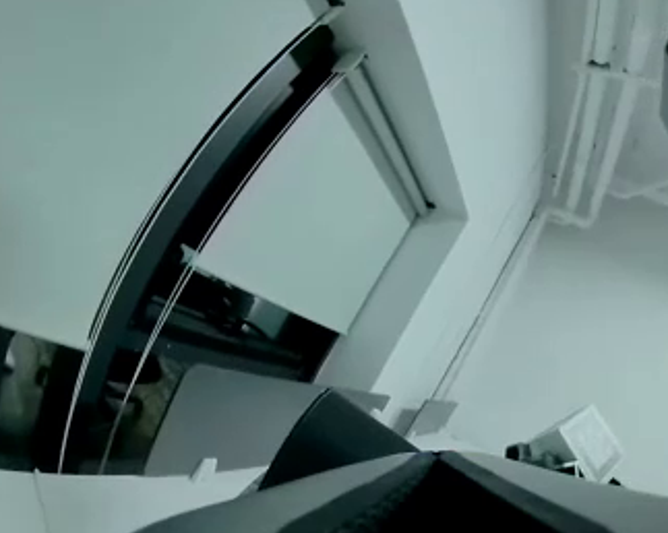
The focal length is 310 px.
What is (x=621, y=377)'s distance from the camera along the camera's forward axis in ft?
4.653

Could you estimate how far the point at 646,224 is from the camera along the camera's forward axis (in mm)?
1688

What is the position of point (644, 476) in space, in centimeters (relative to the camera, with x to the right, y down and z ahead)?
(187.2, 134.3, 105.4)

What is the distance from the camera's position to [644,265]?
62.65 inches

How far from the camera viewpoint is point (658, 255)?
154.0cm

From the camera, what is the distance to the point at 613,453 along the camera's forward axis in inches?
6.25

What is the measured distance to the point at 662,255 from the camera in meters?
1.516

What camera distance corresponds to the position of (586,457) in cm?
15.8

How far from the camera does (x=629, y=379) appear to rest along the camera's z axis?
1.376 m

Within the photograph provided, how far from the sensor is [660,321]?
136.9 centimetres
